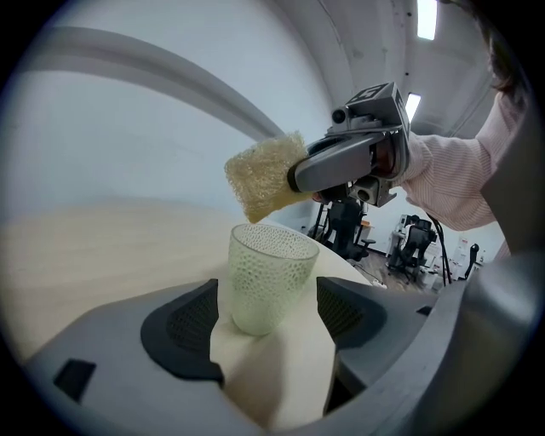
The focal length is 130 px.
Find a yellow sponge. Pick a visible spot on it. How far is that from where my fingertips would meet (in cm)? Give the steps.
Where the fingertips would meet: at (280, 275), depth: about 11.0 cm
Yellow sponge: at (262, 174), depth: about 9.6 cm
Ahead = object depth - fingertip depth = 9.6 - 11.0 = -1.4 cm
Right of the fingertips: about -1.5 cm
Down from the fingertips: about -8.6 cm
Straight-line distance = sqrt(ahead^2 + right^2 + down^2) = sqrt((-1.4)^2 + (-1.5)^2 + (-8.6)^2) = 8.8 cm
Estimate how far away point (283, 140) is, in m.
0.091
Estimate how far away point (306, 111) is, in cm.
118.2
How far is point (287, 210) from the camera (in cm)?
172.0
